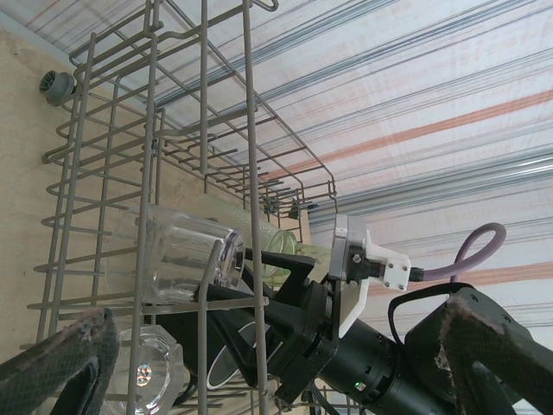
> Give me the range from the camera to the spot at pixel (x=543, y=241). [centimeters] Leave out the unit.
79
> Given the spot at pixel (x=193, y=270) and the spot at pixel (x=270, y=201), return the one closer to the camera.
spot at pixel (x=193, y=270)
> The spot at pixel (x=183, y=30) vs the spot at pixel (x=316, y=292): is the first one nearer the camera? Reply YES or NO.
NO
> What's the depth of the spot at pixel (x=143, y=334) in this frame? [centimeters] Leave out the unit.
23
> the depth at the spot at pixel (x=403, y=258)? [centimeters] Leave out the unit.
22
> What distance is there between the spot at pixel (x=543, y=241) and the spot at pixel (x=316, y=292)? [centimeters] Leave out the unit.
81
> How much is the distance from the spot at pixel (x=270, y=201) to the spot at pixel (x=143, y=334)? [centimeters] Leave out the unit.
49
